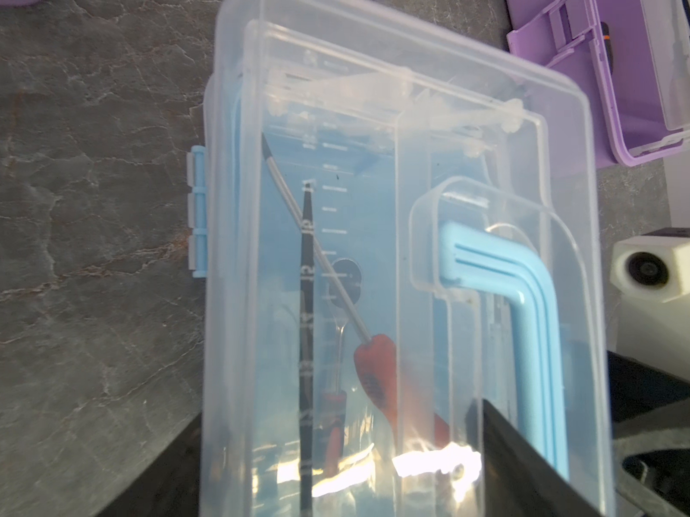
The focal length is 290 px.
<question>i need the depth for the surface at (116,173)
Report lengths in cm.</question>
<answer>~16.0 centimetres</answer>
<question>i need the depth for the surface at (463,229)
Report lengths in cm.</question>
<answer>~8.0 centimetres</answer>
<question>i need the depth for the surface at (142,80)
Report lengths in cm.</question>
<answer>~16.8 centimetres</answer>
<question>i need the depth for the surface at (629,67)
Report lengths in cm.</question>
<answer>~32.5 centimetres</answer>
